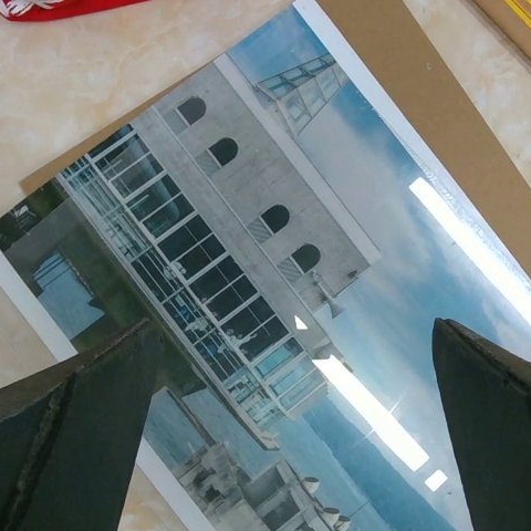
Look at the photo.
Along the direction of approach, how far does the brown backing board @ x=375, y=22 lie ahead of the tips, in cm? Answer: about 28.4 cm
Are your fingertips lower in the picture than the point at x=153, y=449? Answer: no
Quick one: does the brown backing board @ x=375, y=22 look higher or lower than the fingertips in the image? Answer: higher
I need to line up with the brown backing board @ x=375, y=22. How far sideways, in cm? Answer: 6.0 cm right
